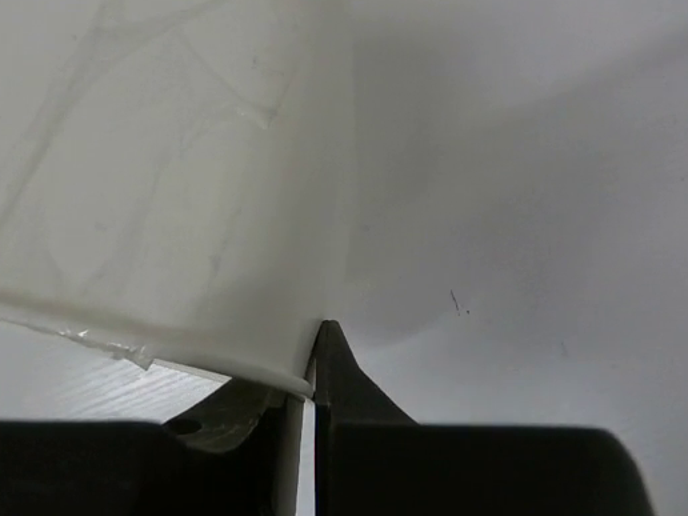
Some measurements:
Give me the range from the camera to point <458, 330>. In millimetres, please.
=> 255 millimetres.
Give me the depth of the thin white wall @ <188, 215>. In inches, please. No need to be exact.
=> 10 inches.
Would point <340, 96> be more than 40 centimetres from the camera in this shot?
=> Nope.
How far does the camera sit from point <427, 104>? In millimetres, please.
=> 254 millimetres.
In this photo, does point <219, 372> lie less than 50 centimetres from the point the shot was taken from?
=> Yep.
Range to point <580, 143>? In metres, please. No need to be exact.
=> 0.25 metres.
